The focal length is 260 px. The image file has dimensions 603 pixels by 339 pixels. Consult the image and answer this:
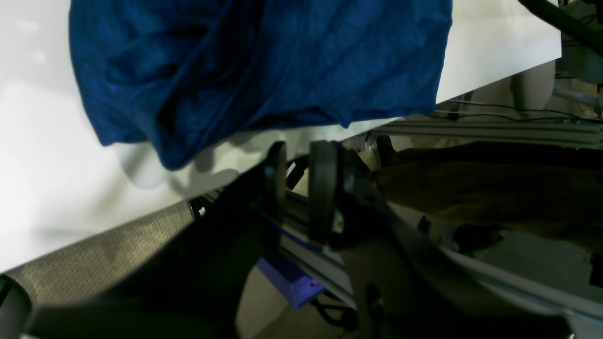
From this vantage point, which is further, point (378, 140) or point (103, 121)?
point (378, 140)

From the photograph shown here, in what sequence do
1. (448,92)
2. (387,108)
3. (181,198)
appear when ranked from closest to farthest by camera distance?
(181,198), (387,108), (448,92)

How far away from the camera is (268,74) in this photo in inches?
5.21

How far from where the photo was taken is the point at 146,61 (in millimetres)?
103

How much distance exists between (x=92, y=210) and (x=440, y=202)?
2.994ft

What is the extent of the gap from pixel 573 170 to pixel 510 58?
0.496 metres

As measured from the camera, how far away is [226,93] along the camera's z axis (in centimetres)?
12.4

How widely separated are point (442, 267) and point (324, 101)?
122 mm

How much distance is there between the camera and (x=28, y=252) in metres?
0.102

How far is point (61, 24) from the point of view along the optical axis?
0.096m

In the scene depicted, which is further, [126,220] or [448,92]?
[448,92]

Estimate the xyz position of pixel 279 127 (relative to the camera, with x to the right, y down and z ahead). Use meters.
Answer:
(-0.017, -0.027, 0.155)

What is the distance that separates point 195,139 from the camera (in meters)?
0.125

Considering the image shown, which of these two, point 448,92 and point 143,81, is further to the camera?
point 448,92

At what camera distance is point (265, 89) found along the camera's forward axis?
0.136 meters

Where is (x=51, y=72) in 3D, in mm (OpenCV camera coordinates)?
(-98, -38, 96)

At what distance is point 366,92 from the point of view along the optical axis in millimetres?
171

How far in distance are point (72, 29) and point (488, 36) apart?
39.2cm

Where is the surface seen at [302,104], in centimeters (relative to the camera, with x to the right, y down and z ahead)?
(-0.2, -4.0, 15.2)

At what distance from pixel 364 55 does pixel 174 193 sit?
135 mm

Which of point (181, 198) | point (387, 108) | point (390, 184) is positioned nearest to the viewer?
point (181, 198)

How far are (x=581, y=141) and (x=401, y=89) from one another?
838mm

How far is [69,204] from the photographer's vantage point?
0.349 feet
